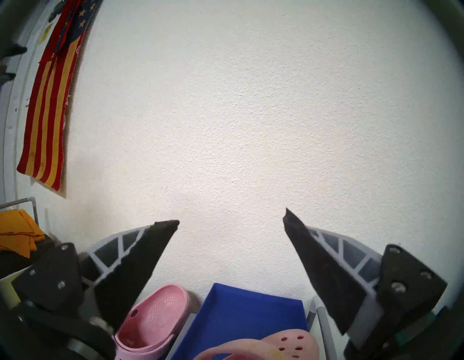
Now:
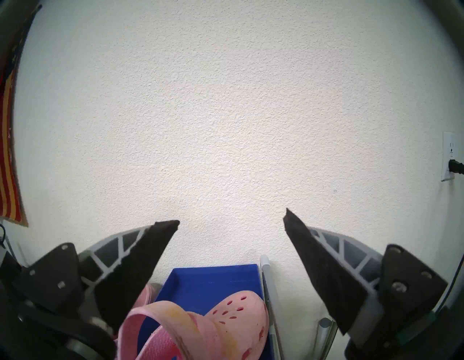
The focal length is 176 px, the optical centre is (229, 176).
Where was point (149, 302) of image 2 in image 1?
[186, 313]
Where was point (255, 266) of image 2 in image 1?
[300, 302]
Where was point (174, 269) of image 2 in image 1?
[215, 284]
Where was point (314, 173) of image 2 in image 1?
[388, 222]
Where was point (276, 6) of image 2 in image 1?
[381, 45]
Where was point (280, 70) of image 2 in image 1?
[378, 110]
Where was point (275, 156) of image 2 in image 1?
[355, 196]
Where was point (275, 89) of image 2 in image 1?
[371, 127]
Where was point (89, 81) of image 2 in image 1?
[175, 73]
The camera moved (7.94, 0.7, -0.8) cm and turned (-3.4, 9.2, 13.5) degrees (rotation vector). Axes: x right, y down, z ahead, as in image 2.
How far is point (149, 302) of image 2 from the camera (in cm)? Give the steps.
In image 1: (186, 313)
Lens distortion: too large to triangulate
Depth ≈ 28.3 cm
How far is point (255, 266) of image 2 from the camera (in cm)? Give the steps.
In image 1: (300, 302)
Lens distortion: too large to triangulate
Depth ≈ 33.2 cm
